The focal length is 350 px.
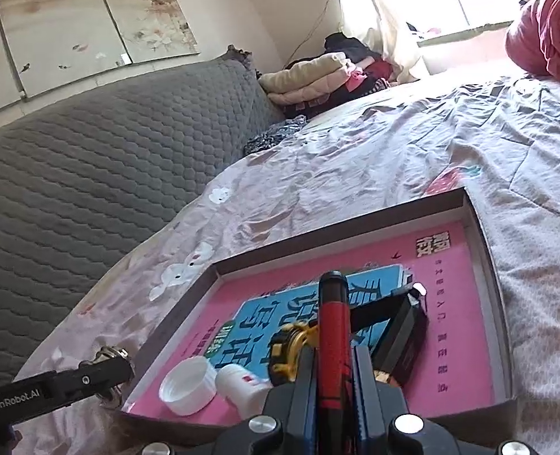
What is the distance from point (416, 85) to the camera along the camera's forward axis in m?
1.296

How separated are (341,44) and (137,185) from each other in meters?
2.059

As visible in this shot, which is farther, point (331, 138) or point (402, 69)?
point (402, 69)

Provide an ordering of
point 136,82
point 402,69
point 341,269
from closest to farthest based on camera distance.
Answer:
point 341,269 → point 136,82 → point 402,69

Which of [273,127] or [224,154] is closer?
[224,154]

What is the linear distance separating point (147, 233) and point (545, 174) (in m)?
1.021

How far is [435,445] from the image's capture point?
5.9 centimetres

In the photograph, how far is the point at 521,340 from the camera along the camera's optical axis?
143 mm

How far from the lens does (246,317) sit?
1.066ft

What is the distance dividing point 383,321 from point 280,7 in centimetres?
306.9

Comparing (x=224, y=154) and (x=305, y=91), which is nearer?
(x=224, y=154)

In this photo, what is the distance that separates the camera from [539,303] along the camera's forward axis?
0.164 meters

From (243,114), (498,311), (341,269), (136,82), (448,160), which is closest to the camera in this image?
(498,311)

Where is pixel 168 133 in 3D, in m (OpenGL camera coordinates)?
(-0.433, 0.362, -1.254)

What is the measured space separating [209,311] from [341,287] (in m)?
0.286

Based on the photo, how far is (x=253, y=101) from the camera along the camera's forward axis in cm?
178.6

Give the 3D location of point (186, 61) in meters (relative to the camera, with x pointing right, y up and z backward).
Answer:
(-0.568, 0.957, -1.799)

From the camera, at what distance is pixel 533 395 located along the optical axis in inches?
4.45

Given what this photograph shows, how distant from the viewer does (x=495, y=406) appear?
0.097 metres

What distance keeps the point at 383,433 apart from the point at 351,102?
72.91 inches

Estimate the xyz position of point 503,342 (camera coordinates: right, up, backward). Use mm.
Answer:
(106, -54, -135)

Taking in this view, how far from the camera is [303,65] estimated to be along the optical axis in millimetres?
1877

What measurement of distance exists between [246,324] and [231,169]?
0.830 m
